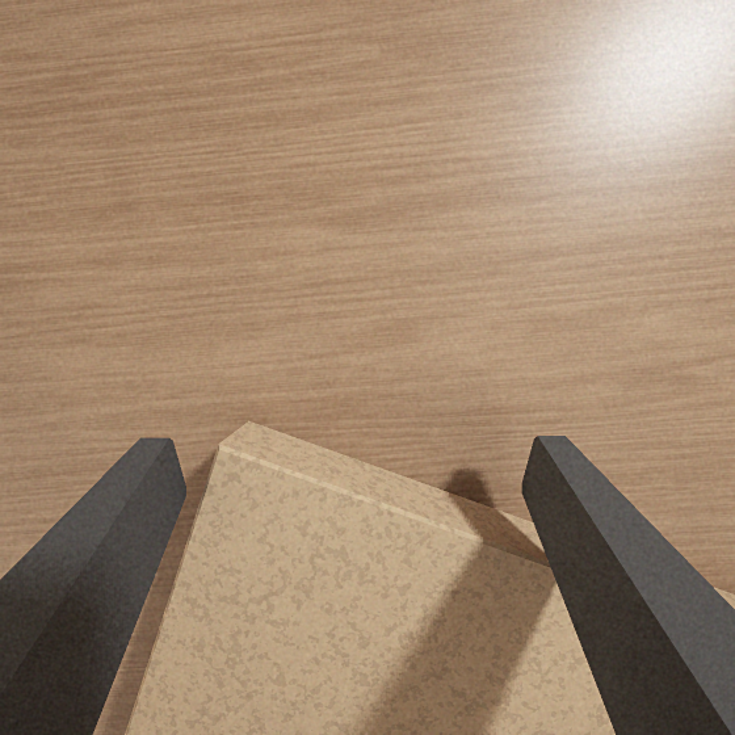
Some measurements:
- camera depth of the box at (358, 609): 10 centimeters
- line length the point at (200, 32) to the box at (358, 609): 14 centimeters
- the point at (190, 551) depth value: 10 centimeters
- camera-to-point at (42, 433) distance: 12 centimeters
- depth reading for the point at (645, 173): 11 centimeters
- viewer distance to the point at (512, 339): 11 centimeters
